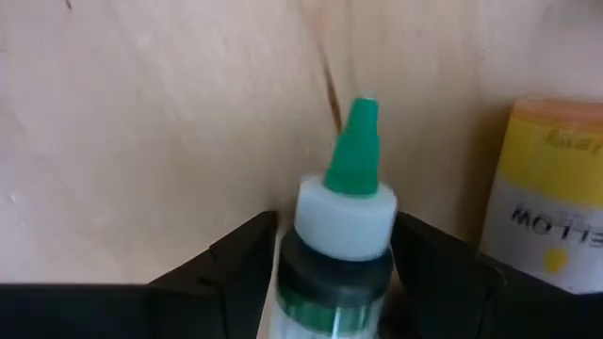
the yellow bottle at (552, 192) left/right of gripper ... Right
